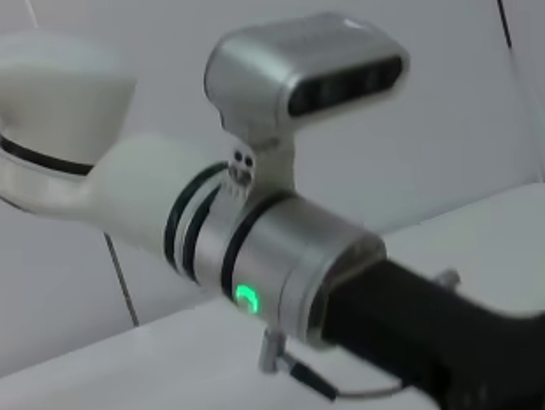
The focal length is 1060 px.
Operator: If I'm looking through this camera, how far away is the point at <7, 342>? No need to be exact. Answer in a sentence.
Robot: The distance between the lens and the point at <7, 342> is 92 cm.
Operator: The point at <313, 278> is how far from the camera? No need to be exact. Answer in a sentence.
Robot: In camera coordinates, the point at <313, 278> has a depth of 45 cm.
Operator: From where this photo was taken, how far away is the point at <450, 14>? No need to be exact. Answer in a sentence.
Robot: The distance from the camera to the point at <450, 14> is 96 cm.
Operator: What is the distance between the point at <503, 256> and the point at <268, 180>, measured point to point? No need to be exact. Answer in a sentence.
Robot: The direct distance between the point at <503, 256> and the point at <268, 180> works out to 41 cm.
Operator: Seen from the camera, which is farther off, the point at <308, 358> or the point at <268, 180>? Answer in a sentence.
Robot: Comparing the point at <268, 180> and the point at <308, 358>, the more distant object is the point at <308, 358>.
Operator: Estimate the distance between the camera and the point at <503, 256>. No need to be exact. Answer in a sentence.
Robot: The z-distance from the camera to the point at <503, 256> is 83 cm.
